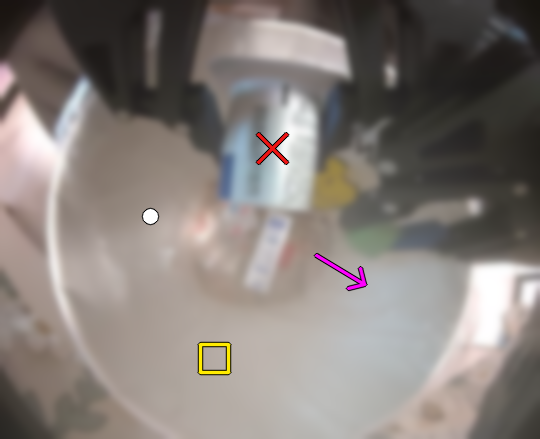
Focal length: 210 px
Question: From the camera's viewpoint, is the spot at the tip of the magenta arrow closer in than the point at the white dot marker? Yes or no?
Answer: No.

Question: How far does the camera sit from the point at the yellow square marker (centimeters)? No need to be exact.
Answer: Somewhere near 12 cm.

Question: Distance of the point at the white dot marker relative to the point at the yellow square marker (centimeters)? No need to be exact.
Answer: 11 cm or so.

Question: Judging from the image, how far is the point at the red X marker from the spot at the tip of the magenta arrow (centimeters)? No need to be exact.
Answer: Roughly 17 cm.

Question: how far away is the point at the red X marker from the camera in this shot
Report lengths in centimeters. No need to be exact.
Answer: That's 8 cm.

